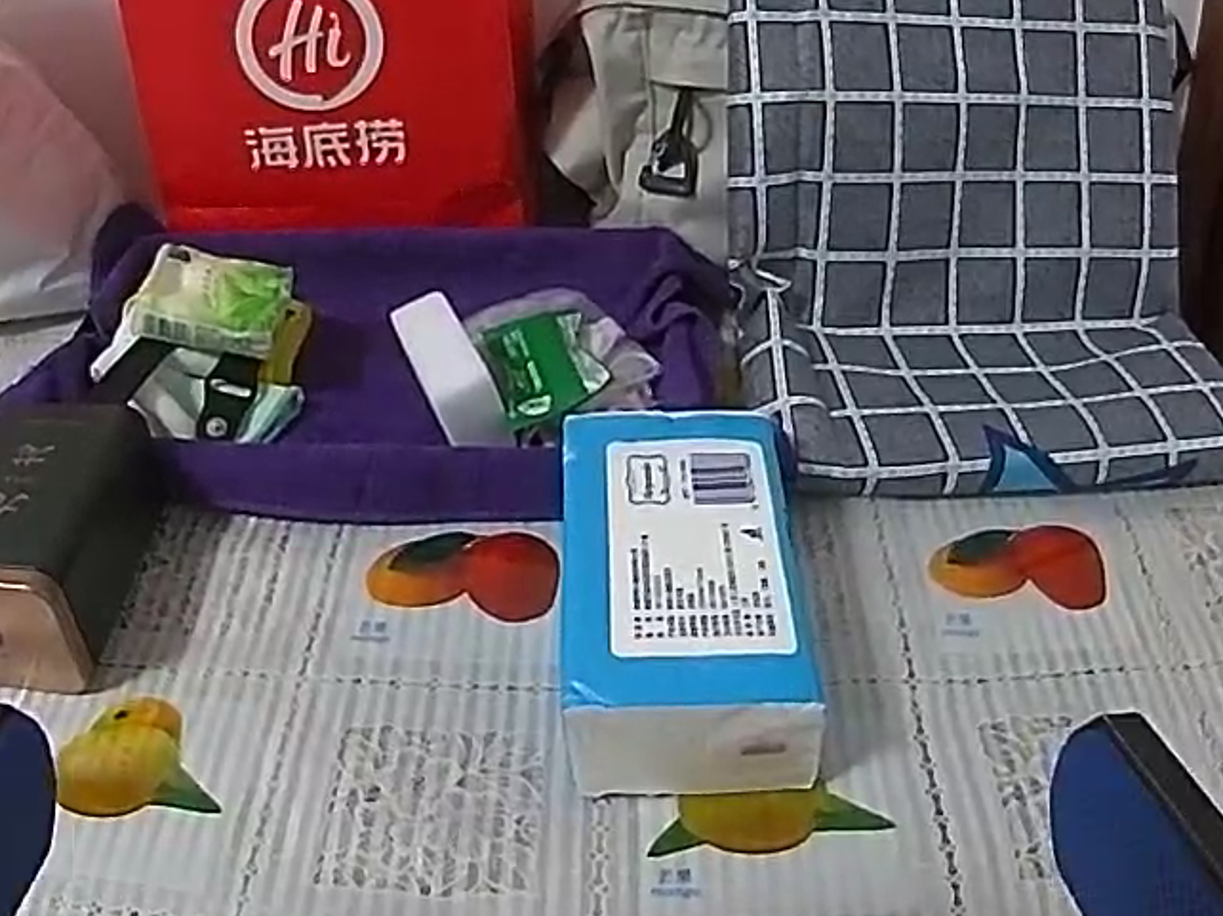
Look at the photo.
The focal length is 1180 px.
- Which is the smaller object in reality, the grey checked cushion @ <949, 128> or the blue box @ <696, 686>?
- the blue box
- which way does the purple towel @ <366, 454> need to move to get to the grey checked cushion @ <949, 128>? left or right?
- right
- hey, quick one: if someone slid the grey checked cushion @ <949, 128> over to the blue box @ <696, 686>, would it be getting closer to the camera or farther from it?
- closer
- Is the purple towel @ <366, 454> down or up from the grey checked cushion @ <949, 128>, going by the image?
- down
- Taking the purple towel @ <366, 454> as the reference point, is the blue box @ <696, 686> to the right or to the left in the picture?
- right
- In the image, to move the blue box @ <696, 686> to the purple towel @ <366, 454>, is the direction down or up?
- up
